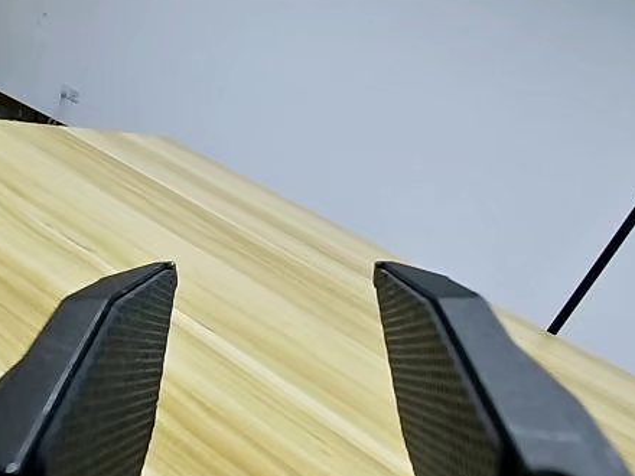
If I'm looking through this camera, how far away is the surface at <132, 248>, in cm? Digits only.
44
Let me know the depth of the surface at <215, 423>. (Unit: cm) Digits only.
28
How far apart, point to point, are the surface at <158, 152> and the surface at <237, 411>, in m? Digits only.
0.65
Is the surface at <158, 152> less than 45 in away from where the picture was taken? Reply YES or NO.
YES
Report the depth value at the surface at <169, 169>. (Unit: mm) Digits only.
758
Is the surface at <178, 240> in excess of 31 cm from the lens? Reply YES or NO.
YES
